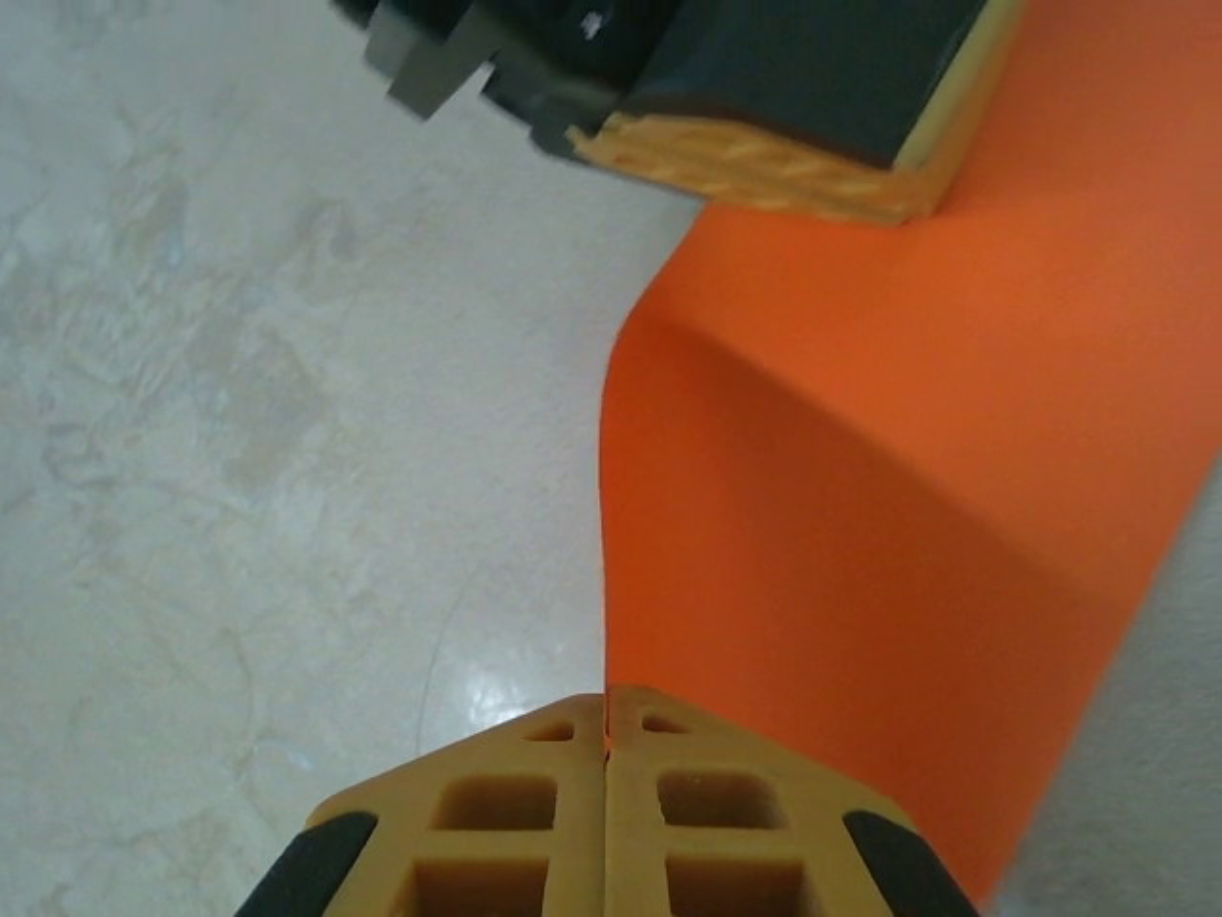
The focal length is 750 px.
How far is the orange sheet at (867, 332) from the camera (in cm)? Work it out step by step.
Physical size ≈ 9.9 cm
Endpoints: (688, 240), (1192, 499)
Apparent size = √((1192 - 688)² + (499 - 240)²) = 567 px
Distance = focal length × physical size / apparent size = 750 × 9.9 / 567 = 13.1 cm
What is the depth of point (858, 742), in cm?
12.3
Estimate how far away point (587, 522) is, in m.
0.158
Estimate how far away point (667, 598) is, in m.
0.142
